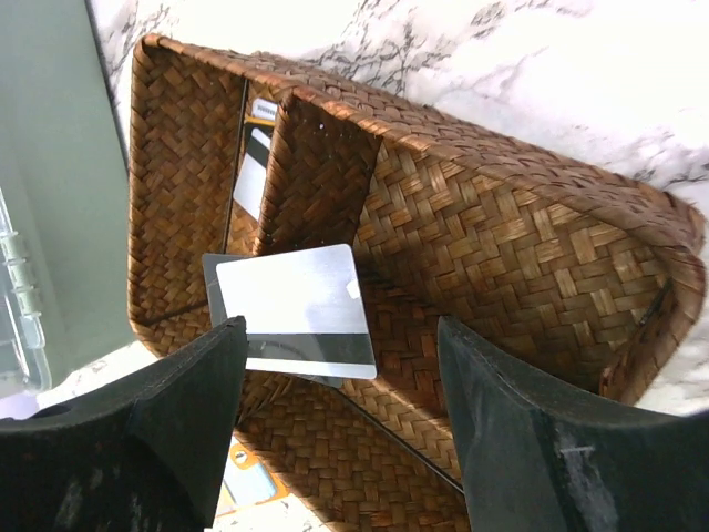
Q1. Say the depth of pixel column 192, row 105. Use m. Round it.
A1. 0.26 m.

Q2. Say the depth of pixel column 184, row 110. Use m. Round it.
A2. 0.25 m.

Q3. Say the depth of pixel column 353, row 101. Use m. Round it.
A3. 0.16 m.

Q4. Say the depth of pixel column 133, row 480. Use m. Round it.
A4. 0.07 m.

Q5. Say the depth of pixel column 147, row 197. Use m. Round it.
A5. 0.26 m.

